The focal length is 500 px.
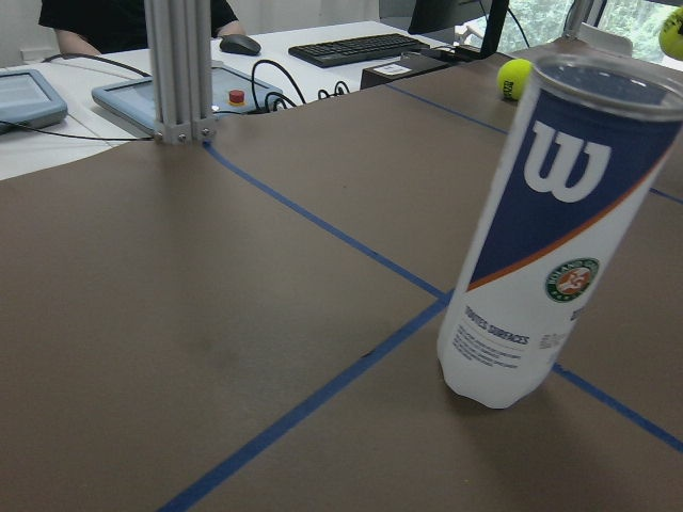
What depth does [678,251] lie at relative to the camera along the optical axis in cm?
52.9

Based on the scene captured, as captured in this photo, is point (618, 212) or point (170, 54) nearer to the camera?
point (618, 212)

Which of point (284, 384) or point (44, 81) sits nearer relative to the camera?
point (284, 384)

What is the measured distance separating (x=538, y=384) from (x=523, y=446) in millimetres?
43

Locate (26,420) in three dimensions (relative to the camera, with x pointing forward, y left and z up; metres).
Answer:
(0.280, 0.179, -0.093)

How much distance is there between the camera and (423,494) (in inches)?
10.76

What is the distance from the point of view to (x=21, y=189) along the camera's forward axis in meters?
0.47

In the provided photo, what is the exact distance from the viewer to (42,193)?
468 millimetres

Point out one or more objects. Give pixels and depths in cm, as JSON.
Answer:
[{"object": "tube", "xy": [544, 236], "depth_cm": 24.5}, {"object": "aluminium post", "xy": [179, 70], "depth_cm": 54.7}]

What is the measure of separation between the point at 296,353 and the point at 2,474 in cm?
17.6

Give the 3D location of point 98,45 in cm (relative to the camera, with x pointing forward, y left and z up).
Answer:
(141.8, 69.8, 61.2)

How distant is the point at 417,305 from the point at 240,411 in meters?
0.17

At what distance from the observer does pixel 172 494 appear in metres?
0.26

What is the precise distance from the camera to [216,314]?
0.37 m

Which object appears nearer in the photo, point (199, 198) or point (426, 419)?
point (426, 419)

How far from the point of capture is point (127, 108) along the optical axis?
82.7 cm

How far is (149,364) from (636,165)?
29.7 centimetres

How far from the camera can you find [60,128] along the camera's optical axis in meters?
0.81
